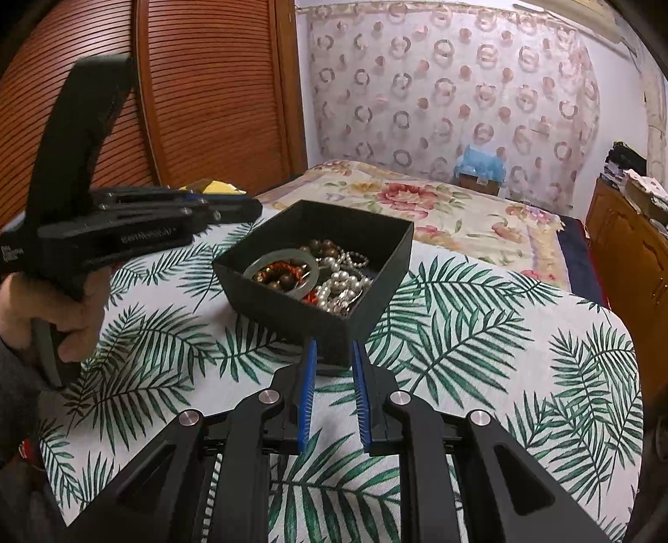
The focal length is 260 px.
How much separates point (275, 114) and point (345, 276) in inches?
49.48

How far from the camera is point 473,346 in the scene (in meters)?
0.182

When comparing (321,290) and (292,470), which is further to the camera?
(321,290)

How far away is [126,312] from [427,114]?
207.1cm

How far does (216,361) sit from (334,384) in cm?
9.8

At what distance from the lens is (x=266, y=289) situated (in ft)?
0.559

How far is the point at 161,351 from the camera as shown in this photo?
19.6 centimetres

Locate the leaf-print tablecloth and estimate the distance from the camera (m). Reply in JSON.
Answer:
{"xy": [484, 336], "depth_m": 0.187}

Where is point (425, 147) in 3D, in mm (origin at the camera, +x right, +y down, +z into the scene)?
(704, -966, 1773)

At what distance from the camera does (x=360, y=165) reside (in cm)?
137.6

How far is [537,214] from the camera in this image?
3.156 ft

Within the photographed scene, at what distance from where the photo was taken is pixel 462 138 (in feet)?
5.248

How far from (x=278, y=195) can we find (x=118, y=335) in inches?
35.94

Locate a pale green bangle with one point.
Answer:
(251,271)

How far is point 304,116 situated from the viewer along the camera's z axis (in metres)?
1.981

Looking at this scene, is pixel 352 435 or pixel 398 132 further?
pixel 398 132

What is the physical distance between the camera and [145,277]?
11.39 inches

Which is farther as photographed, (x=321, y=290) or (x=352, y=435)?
(x=321, y=290)

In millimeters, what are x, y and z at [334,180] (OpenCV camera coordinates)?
(0, -445, 1226)

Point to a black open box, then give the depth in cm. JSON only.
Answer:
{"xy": [293, 315], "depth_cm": 17.1}
